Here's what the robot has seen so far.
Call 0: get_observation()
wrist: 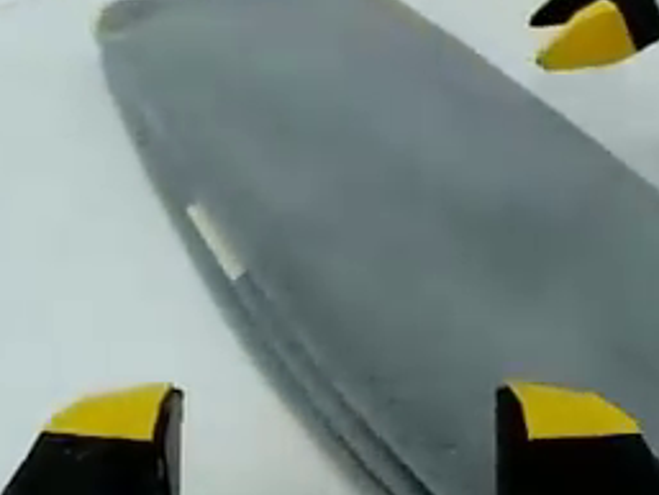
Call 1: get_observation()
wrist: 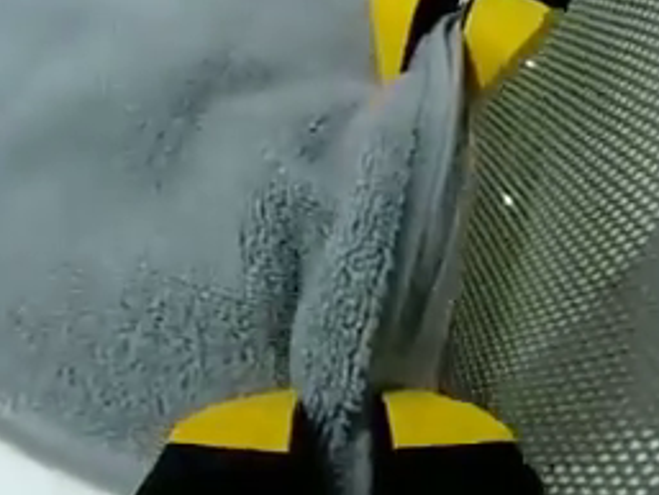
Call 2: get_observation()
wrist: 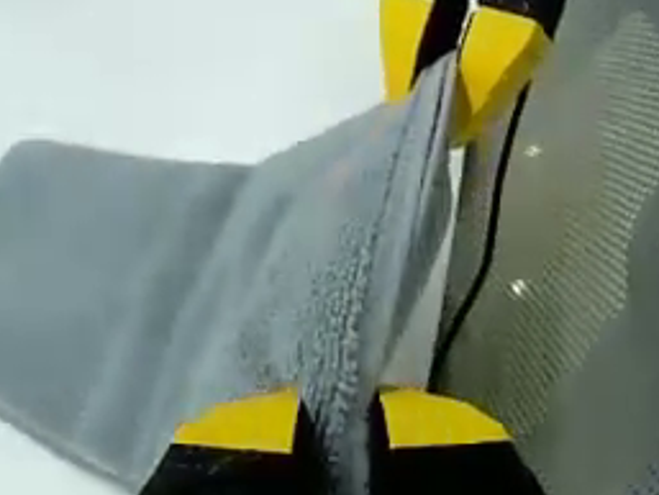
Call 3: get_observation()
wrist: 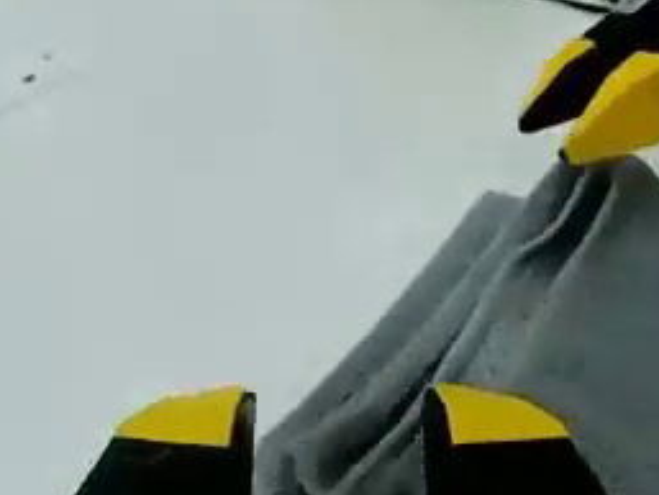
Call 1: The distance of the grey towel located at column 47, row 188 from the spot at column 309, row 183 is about 8 cm.
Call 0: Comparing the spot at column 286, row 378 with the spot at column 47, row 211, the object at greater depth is the spot at column 47, row 211.
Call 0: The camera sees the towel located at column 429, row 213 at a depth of 23 cm.
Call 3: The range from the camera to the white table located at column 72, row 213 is 25 cm.
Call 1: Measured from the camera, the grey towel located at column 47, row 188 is 15 cm away.
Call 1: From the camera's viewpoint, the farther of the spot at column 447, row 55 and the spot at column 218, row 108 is the spot at column 218, row 108.
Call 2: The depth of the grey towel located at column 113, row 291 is 29 cm.
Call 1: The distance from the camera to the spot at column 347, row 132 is 15 cm.
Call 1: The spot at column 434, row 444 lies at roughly 9 cm from the camera.
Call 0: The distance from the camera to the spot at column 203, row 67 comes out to 29 cm.
